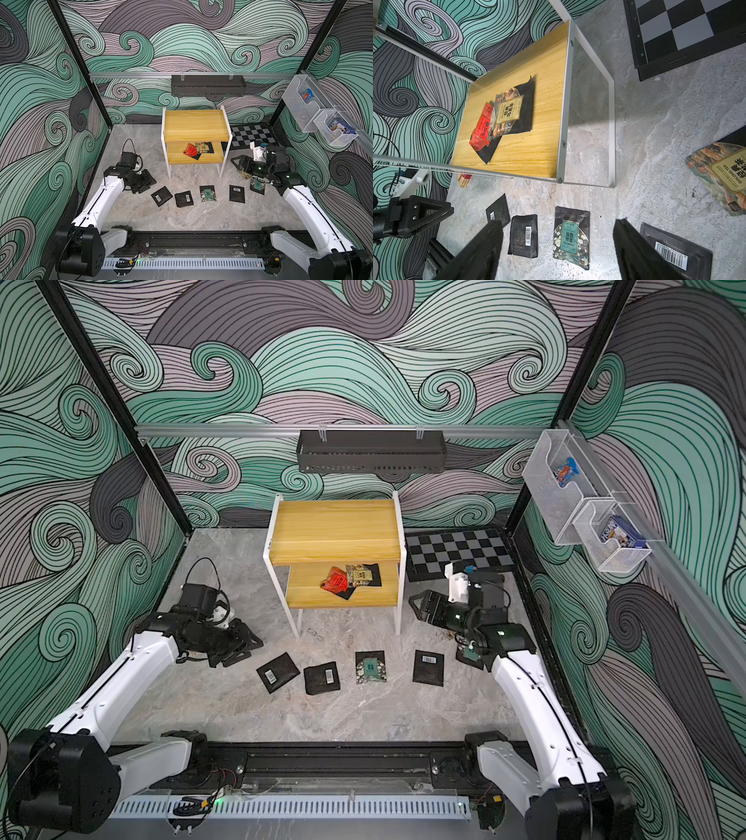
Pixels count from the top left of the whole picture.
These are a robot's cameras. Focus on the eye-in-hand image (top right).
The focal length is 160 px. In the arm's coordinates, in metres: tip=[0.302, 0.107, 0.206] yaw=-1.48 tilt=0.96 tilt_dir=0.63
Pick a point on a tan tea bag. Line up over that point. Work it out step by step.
Tan tea bag: pixel (738, 174)
Where the gripper would land: (632, 207)
Offset right in the picture ≈ 0.125 m
Offset up in the picture ≈ 0.040 m
Picture right, in the arm's axes = (cos(yaw), sin(yaw)) = (cos(-1.48), sin(-1.48)) = (0.091, -0.996)
Picture up, in the arm's axes = (-sin(yaw), cos(yaw)) = (0.996, 0.091)
Move = offset right * picture right + offset up * picture up = 0.125 * (0.091, -0.996) + 0.040 * (0.996, 0.091) = (0.051, -0.121) m
Target = tip + move = (0.302, 0.107) + (0.051, -0.121) = (0.353, -0.014) m
Distance to move = sqrt(0.051^2 + (-0.121)^2) = 0.131 m
Lined up to begin with (within 0.02 m)? 0.131 >= 0.02, so no
